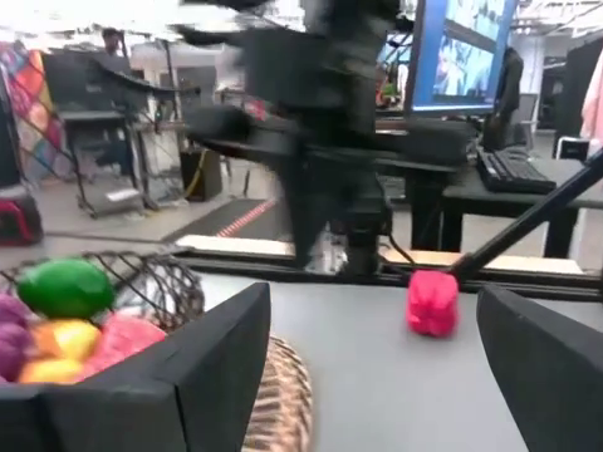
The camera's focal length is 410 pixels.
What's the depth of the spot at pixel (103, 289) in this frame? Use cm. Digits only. 43.6
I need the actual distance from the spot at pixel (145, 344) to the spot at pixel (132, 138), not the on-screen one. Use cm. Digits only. 408.3
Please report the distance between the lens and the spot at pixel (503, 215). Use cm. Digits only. 87.1
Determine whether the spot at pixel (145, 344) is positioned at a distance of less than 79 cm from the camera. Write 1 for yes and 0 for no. 1
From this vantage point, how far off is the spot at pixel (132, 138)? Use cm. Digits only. 406.3
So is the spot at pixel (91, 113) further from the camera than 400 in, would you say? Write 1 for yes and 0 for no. 0
